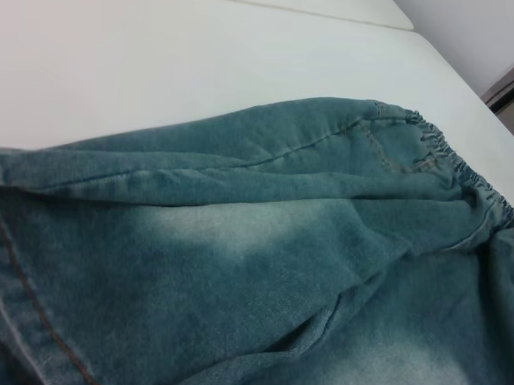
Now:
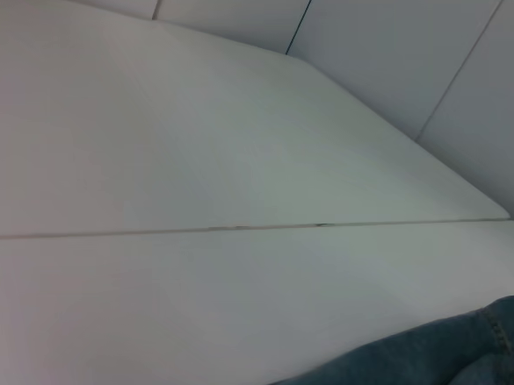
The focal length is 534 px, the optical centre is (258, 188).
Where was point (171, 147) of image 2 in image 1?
out of view
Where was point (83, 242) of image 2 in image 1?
out of view
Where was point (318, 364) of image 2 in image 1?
[199, 119]
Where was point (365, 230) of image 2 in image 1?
[268, 12]
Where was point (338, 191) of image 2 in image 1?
out of view
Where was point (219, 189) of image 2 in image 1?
out of view
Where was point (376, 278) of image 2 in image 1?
[271, 58]
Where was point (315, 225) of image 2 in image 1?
out of view
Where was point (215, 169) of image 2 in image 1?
out of view
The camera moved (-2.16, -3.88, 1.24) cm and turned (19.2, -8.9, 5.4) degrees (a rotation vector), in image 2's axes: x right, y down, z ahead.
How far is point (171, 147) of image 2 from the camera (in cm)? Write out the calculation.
Match in image 1: out of view, so can't triangulate
Depth by eye ≈ 54.9 cm
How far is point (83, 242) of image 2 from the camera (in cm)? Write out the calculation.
Match in image 1: out of view, so can't triangulate
Depth by eye ≈ 36.9 cm
